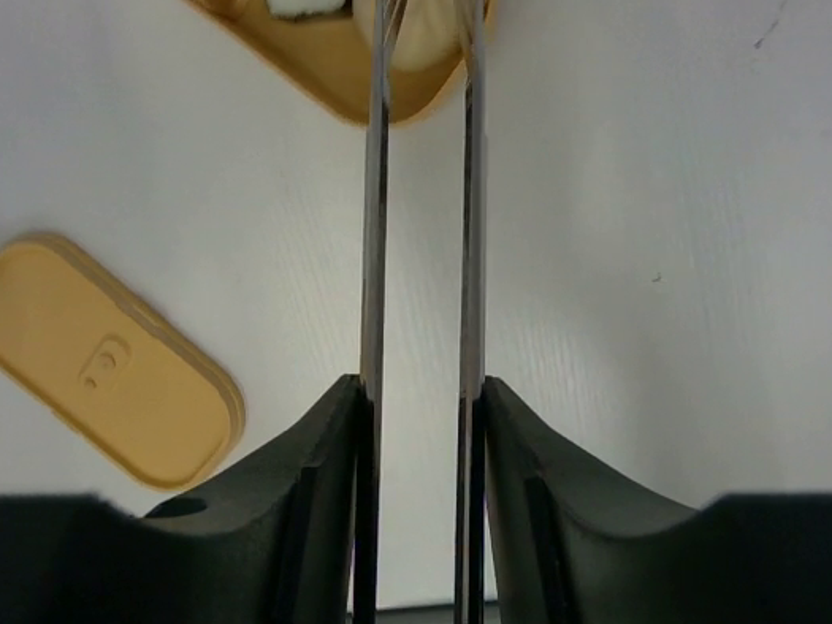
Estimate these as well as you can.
Q: distance gripper fingertips→the mustard-orange oval plastic lid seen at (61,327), in meters? No need to be exact.
A: 0.32 meters
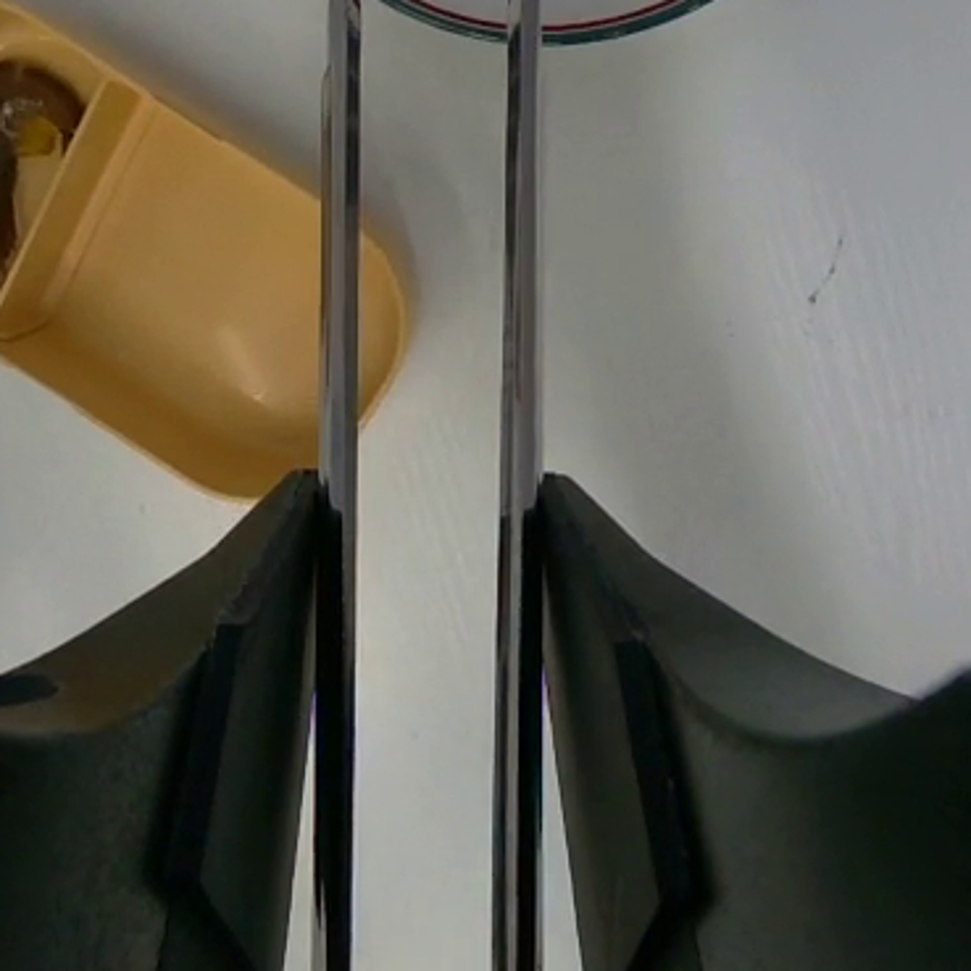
Q: distance gripper fingertips→the divider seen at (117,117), in meters? No need to be exact.
A: 0.23 meters
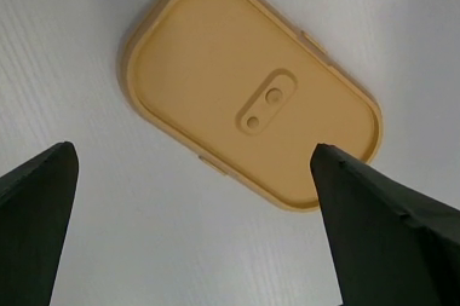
Q: distance gripper fingertips→the mustard-orange oval plastic lid, in meters? No need to be exact.
A: 0.15 meters
